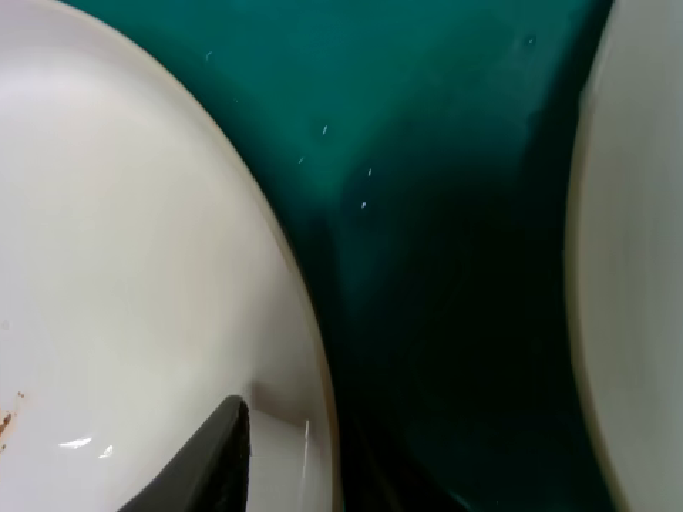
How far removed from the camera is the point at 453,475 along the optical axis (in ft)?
0.316

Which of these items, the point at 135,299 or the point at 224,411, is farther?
the point at 135,299

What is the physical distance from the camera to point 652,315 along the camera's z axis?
7.9cm

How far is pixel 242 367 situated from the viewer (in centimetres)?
10.5

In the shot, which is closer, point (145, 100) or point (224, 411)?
point (224, 411)

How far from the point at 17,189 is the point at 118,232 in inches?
1.50

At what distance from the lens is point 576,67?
3.30 inches

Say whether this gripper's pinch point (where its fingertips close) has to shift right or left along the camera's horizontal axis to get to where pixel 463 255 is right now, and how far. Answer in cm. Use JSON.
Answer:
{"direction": "right", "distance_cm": 3.3}

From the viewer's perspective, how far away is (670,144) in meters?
0.075

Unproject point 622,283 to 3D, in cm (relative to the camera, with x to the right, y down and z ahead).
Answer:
(4.5, 0.4, 8.0)

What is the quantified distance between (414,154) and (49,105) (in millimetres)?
97

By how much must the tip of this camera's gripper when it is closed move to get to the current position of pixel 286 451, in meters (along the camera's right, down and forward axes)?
(-0.002, 0.010, 0.009)

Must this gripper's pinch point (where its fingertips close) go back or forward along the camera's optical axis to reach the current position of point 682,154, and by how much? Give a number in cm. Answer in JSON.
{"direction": "back", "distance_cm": 1.9}

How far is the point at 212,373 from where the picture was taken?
0.354ft

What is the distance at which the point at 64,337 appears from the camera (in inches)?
4.75

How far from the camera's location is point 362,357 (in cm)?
9.9

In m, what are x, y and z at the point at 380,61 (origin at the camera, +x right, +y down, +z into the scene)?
(0.008, -0.039, 0.094)

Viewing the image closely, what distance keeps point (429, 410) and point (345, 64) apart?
0.073 meters

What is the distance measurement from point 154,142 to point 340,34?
0.163 feet

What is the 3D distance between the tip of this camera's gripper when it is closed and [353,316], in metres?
0.025

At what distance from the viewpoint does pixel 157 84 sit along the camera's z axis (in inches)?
4.11

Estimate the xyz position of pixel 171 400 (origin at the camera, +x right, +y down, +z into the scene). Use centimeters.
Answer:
(-4.3, 3.6, 11.2)

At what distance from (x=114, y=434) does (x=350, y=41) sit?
114 millimetres

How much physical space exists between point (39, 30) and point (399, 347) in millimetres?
116

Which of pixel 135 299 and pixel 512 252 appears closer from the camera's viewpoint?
pixel 512 252
